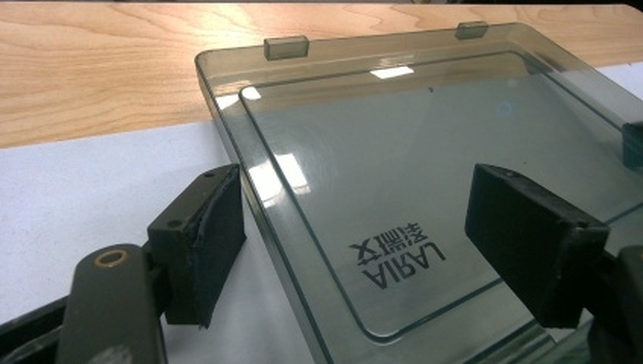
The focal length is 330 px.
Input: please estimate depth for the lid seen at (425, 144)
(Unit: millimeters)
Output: 138
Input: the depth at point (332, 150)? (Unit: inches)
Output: 4.7
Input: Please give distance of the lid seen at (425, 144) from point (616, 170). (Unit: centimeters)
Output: 11.1
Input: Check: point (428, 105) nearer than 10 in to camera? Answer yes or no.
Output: Yes
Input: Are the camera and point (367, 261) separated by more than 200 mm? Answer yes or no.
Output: No
